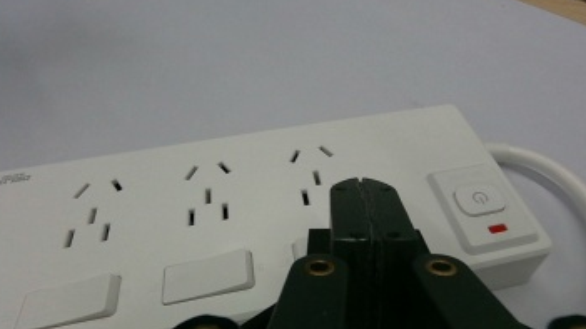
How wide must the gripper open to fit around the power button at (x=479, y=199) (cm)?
1.7 cm
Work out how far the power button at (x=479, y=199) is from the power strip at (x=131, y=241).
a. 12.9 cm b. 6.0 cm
a
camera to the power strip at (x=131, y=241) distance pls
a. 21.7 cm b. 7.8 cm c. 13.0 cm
c
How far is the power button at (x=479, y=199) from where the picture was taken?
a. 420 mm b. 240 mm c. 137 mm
c
